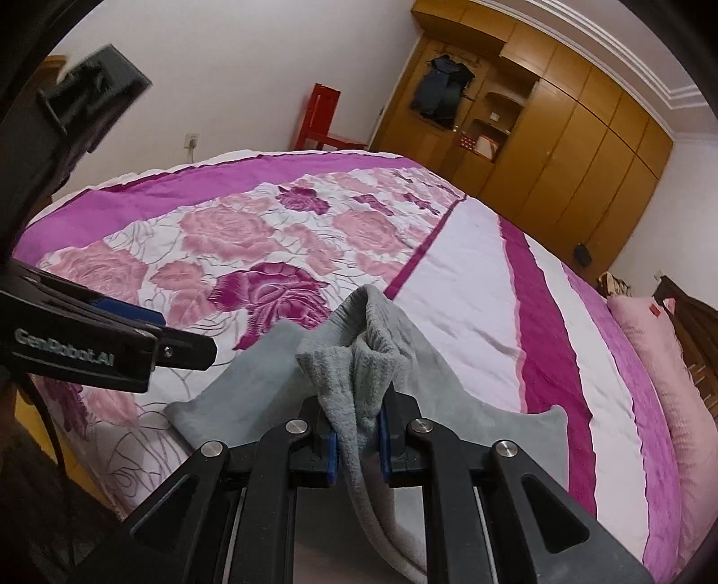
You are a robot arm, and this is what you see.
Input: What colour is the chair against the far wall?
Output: Red
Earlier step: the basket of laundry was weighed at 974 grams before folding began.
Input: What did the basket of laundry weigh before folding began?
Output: 974 grams
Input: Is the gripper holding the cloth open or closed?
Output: Closed
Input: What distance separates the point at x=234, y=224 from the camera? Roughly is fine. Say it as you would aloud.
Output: Three hundred twelve millimetres
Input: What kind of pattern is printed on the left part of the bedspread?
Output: Large flowers
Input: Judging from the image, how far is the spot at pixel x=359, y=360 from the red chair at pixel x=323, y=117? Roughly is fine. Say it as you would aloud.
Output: Two thousand two hundred eighty-seven millimetres
